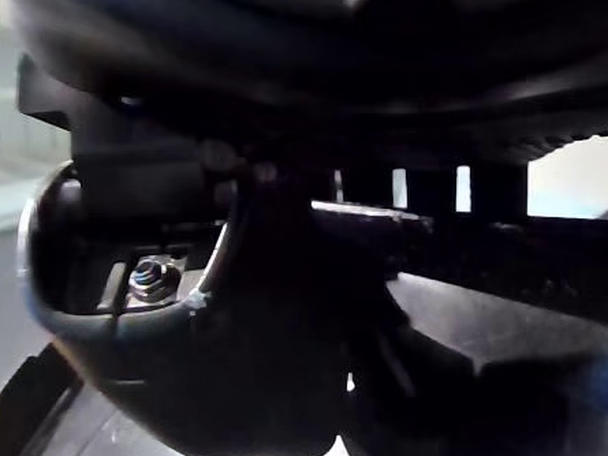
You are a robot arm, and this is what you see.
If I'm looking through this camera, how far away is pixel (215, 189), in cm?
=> 5.6 cm
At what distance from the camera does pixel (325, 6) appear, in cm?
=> 7.4 cm
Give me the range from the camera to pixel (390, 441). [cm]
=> 8.6 cm
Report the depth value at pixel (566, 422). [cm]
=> 7.6 cm
